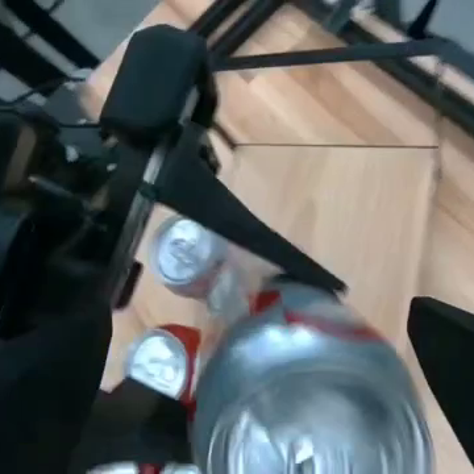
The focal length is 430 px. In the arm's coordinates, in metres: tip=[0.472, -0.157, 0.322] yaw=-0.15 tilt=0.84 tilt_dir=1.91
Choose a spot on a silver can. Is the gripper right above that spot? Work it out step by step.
Silver can: pixel (308, 407)
Where the gripper would land: (279, 318)
Error right in the picture ≈ 0.008 m
Error up in the picture ≈ -0.023 m
Picture right, in the arm's axes = (cos(yaw), sin(yaw)) = (cos(-0.15), sin(-0.15)) = (0.989, -0.149)
Picture up, in the arm's axes = (-sin(yaw), cos(yaw)) = (0.149, 0.989)
Move = error right * picture right + error up * picture up = 0.008 * (0.989, -0.149) + (-0.023) * (0.149, 0.989) = (0.004, -0.024) m
Goal = tip + move = (0.472, -0.157) + (0.004, -0.024) = (0.476, -0.181) m
Distance to move = sqrt(0.004^2 + (-0.024)^2) = 0.024 m
Lined up (within 0.02 m)? 0.024 >= 0.02, so no
